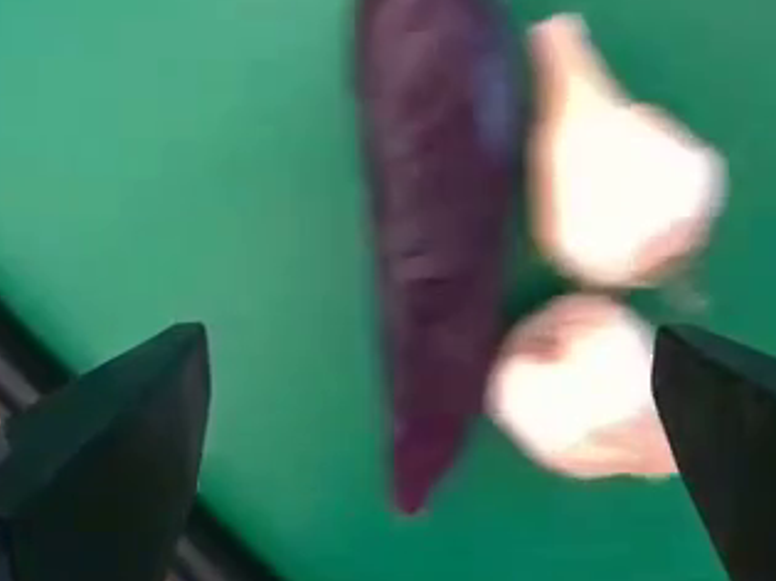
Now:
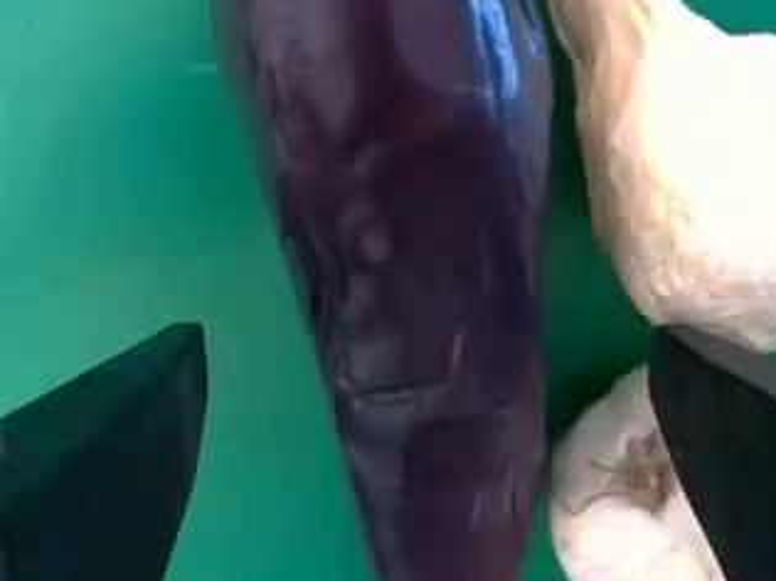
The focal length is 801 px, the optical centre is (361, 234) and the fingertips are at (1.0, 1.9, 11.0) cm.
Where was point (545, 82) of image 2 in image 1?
[514, 114]
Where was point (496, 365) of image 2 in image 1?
[469, 256]
